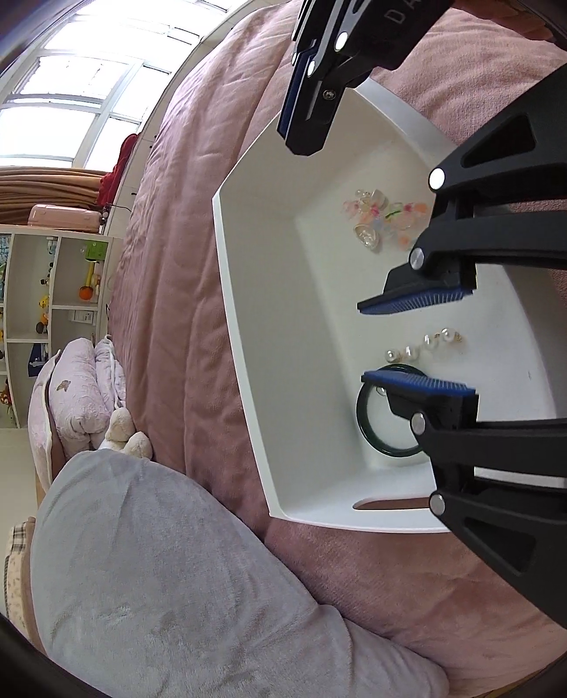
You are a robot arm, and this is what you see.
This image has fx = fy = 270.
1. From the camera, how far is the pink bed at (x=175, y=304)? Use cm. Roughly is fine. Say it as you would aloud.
forty-two centimetres
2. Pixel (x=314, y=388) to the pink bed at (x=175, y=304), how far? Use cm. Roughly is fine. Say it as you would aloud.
thirty-three centimetres
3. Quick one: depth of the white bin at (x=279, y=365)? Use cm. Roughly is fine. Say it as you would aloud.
nineteen centimetres
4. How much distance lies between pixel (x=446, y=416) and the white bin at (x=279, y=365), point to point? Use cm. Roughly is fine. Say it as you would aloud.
fourteen centimetres
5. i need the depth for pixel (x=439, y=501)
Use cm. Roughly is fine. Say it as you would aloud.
six centimetres
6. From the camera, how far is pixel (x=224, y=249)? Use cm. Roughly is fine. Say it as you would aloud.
twenty centimetres
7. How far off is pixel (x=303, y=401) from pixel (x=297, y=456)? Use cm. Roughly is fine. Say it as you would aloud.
four centimetres
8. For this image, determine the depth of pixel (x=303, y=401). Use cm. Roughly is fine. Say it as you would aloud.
nineteen centimetres
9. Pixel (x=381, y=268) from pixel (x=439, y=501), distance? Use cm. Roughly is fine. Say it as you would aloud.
eighteen centimetres
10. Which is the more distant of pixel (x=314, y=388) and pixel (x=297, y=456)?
pixel (x=314, y=388)
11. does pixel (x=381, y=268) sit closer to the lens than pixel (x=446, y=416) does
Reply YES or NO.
NO
